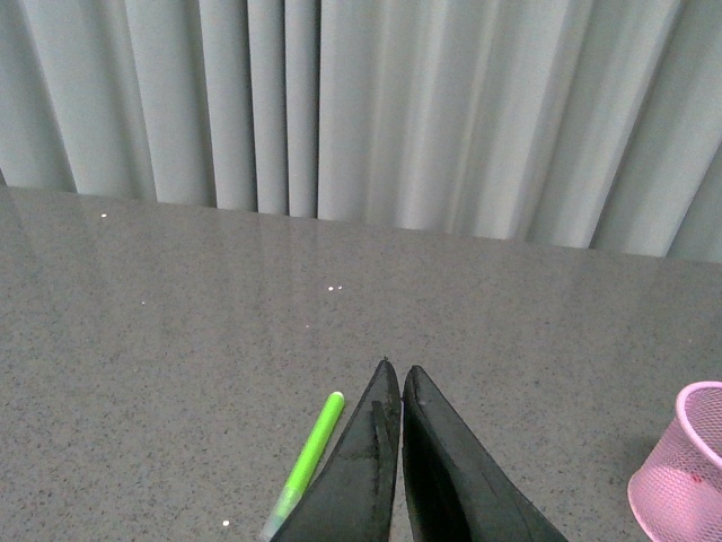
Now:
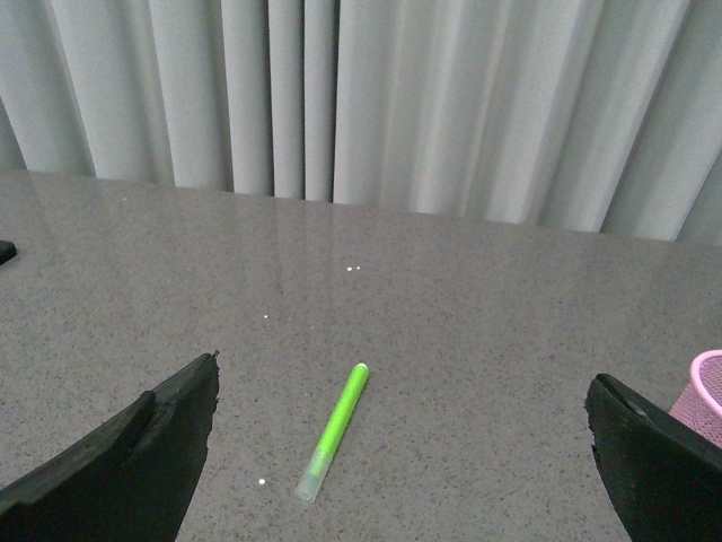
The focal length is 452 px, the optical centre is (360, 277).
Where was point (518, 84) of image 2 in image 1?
[503, 98]
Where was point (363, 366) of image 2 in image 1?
[339, 394]
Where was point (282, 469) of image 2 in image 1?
[248, 509]
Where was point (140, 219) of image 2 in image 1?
[118, 236]
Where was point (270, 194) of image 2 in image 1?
[253, 210]
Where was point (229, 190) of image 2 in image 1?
[212, 205]
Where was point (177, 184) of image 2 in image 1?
[159, 200]
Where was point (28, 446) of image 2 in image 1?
out of view
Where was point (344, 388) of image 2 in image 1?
[318, 419]
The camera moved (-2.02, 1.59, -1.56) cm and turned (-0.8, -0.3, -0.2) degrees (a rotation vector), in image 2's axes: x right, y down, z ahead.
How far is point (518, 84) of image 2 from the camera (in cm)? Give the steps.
Same point in image 1: (503, 98)
Lens distortion: small
With the camera's turn undone = (503, 98) rotated by (0.8, 0.3, 0.2) degrees = (507, 91)
Disparity in x = 507 - 518 = -11 px
Pixels from centre = 507 - 360 = 147 px
Depth = (focal length × move right - pixels from centre × move ahead) / disparity = (452 × (-2.02) - 147 × (-1.56)) / (-11) = (-913.04 - (-229.32)) / (-11) = -683.72 / (-11) = 62.2 cm
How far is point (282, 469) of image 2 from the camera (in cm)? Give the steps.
Same point in image 1: (248, 509)
Lens distortion: small
With the camera's turn undone = (248, 509) rotated by (0.8, 0.3, 0.2) degrees = (250, 500)
Disparity in x = 250 - 282 = -32 px
Pixels from centre = 250 - 360 = -110 px
Depth = (focal length × move right - pixels from centre × move ahead) / disparity = (452 × (-2.02) - (-110) × (-1.56)) / (-32) = (-913.04 - 171.6) / (-32) = -1084.64 / (-32) = 33.9 cm
